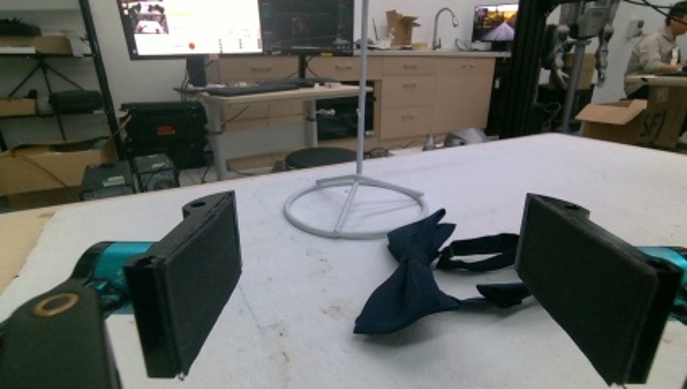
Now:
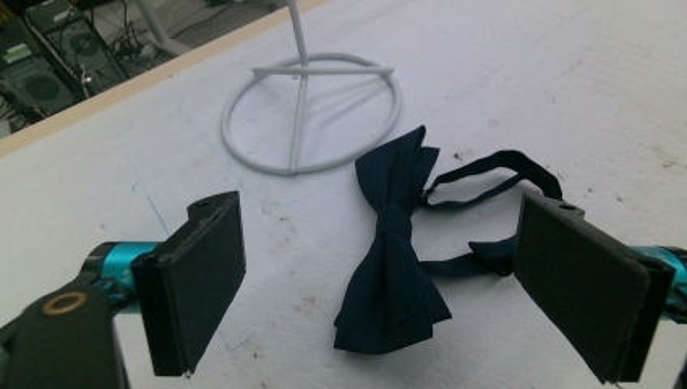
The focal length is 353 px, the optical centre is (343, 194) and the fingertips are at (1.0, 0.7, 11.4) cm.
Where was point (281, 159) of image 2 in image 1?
[327, 228]
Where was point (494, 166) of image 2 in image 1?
[499, 247]
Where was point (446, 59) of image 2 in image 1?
[465, 196]
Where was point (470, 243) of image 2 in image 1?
[478, 286]
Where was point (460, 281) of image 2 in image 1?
[470, 314]
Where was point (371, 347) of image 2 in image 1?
[386, 328]
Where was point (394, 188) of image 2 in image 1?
[418, 240]
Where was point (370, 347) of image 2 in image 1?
[384, 328]
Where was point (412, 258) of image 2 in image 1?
[428, 273]
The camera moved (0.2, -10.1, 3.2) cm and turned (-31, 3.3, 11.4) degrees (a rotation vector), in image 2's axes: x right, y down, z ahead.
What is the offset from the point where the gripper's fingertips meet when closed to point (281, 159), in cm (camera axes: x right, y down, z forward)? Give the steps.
Same point in image 1: (327, 228)
Lens distortion: small
With the camera's turn undone = (327, 228) rotated by (31, -3.3, -11.4) degrees = (291, 32)
Disparity in y = 32 − 159 = -127 px
Pixels from centre = 32 − 194 = -162 px
Depth = (focal length × move down − pixels from centre × move ahead) ÷ disparity = (353 × (-10.1) − (-162) × 3.2) ÷ (-127) = (-3565.3 − (-518.4)) ÷ (-127) = -3046.9 ÷ (-127) = 24.0 cm
Right of the camera = (x − centre x) × depth ÷ focal length = (281 − 343) × 24.0 ÷ 353 = -4.2 cm
Down from the camera = (y − centre y) × depth ÷ focal length = (159 − 194) × 24.0 ÷ 353 = -2.4 cm
Offset = (right, down, depth) − fingertips = (-4.2, -2.4, 24.0) − (1.0, 0.7, 11.4) = (-5.2, -3.1, 12.6) cm
Between the fingers? no
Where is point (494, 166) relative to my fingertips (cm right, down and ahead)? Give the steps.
Same point in image 1: (499, 247)
Lens distortion: small
With the camera's turn undone = (499, 247) rotated by (31, -3.3, -11.4) degrees = (476, 17)
Disparity in y = 17 − 166 = -149 px
Pixels from centre = 17 − 194 = -177 px
Depth = (focal length × move down − pixels from centre × move ahead) ÷ disparity = (353 × (-10.1) − (-177) × 3.2) ÷ (-149) = (-3565.3 − (-566.4)) ÷ (-149) = -2998.9 ÷ (-149) = 20.1 cm
Right of the camera = (x − centre x) × depth ÷ focal length = (494 − 343) × 20.1 ÷ 353 = 8.6 cm
Down from the camera = (y − centre y) × depth ÷ focal length = (166 − 194) × 20.1 ÷ 353 = -1.6 cm
Offset = (right, down, depth) − fingertips = (8.6, -1.6, 20.1) − (1.0, 0.7, 11.4) = (7.6, -2.3, 8.7) cm
Between the fingers? no
